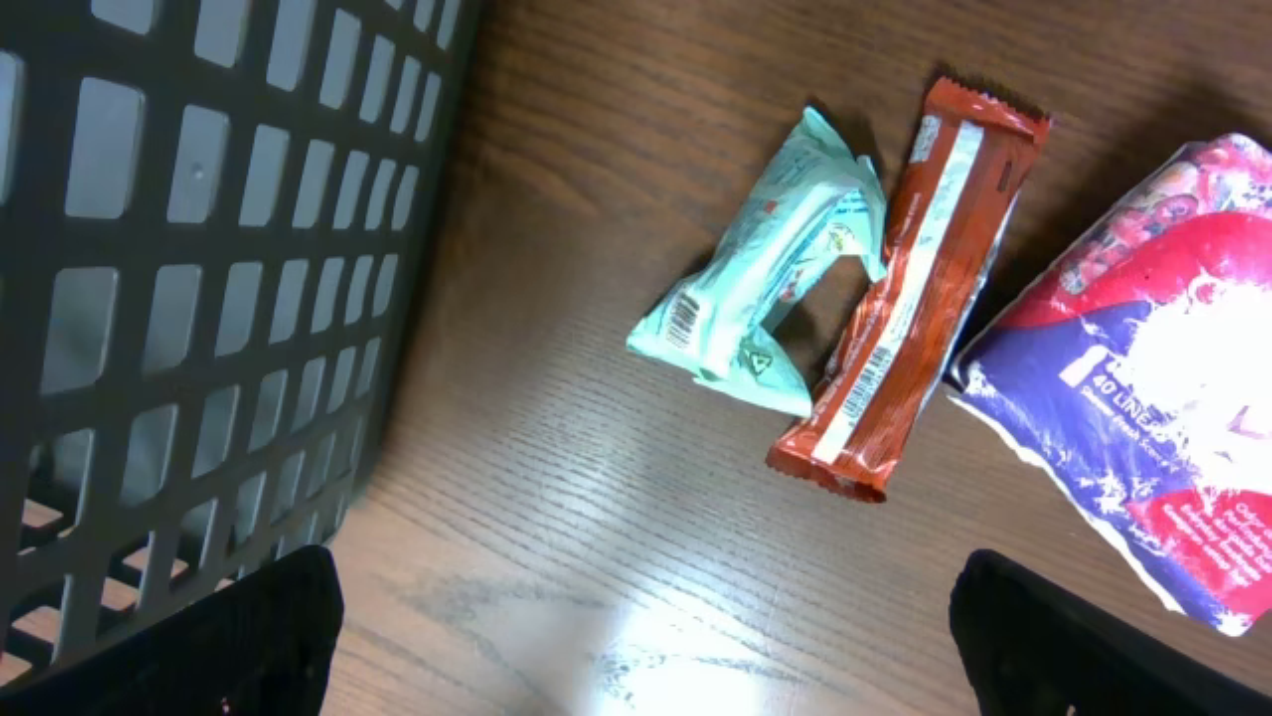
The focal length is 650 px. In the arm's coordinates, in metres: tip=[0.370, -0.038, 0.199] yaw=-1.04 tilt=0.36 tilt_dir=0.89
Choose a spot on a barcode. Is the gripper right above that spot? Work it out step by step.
Barcode: pixel (686, 307)
Spot straight below the gripper: (698, 379)
Error right in the picture: about -0.003 m
Error up in the picture: about 0.034 m
Picture right, in the arm's axes = (cos(yaw), sin(yaw)) = (cos(-1.04), sin(-1.04)) = (0.506, -0.862)
Picture up, in the arm's axes = (-sin(yaw), cos(yaw)) = (0.862, 0.506)
Move = error right * picture right + error up * picture up = -0.003 * (0.506, -0.862) + 0.034 * (0.862, 0.506) = (0.028, 0.020) m
Goal = tip + move = (0.370, -0.038) + (0.028, 0.020) = (0.398, -0.018) m
Distance to move = sqrt(0.028^2 + 0.020^2) = 0.034 m
Lined up (within 0.02 m)? 0.034 >= 0.02, so no
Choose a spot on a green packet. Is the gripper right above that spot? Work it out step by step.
Green packet: pixel (809, 215)
Spot straight below the gripper: (698, 379)
Error right in the picture: about 0.042 m
Error up in the picture: about 0.069 m
Picture right, in the arm's axes = (cos(yaw), sin(yaw)) = (cos(-1.04), sin(-1.04)) = (0.506, -0.862)
Picture up, in the arm's axes = (-sin(yaw), cos(yaw)) = (0.862, 0.506)
Move = error right * picture right + error up * picture up = 0.042 * (0.506, -0.862) + 0.069 * (0.862, 0.506) = (0.081, -0.001) m
Goal = tip + move = (0.370, -0.038) + (0.081, -0.001) = (0.451, -0.039) m
Distance to move = sqrt(0.081^2 + (-0.001)^2) = 0.081 m
Lined up (within 0.02 m)? 0.081 >= 0.02, so no
